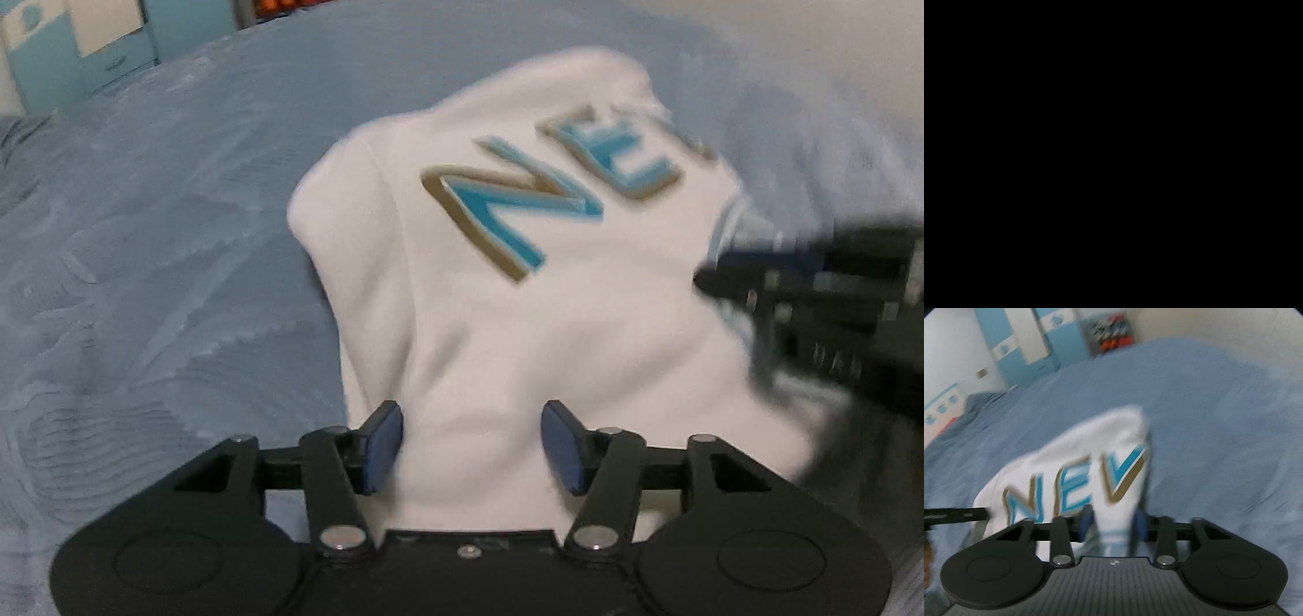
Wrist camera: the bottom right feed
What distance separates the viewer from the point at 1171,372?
39.9 cm

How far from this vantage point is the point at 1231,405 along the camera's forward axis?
0.760ft

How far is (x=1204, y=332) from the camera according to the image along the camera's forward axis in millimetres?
1477

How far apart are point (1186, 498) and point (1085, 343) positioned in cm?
196.6

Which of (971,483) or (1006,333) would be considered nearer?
(971,483)

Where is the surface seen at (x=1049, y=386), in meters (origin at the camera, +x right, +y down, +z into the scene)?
(-0.307, -0.385, 0.730)

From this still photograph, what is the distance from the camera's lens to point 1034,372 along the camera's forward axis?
5.534 ft

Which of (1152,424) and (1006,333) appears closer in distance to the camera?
(1152,424)

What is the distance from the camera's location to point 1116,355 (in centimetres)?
76.4

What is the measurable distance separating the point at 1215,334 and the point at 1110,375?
180.8 centimetres

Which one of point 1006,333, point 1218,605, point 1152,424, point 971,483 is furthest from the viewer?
point 1006,333

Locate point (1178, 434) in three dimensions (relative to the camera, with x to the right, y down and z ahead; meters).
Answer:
(0.084, -0.046, 0.225)

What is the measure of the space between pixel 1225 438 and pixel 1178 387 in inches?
7.30

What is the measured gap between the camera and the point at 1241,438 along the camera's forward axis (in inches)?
7.11

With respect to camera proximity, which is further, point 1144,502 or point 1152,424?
point 1152,424

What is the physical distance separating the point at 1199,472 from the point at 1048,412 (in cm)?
43.2

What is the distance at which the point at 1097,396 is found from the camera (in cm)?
42.0

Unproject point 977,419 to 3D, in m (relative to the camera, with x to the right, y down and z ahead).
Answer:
(-0.877, -0.314, 0.851)

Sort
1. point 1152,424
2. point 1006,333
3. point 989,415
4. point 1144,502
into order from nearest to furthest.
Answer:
point 1144,502, point 1152,424, point 989,415, point 1006,333

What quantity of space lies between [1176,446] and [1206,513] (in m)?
0.097

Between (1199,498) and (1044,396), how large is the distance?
2.201 ft

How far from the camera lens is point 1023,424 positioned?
472 mm

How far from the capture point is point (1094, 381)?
527 millimetres
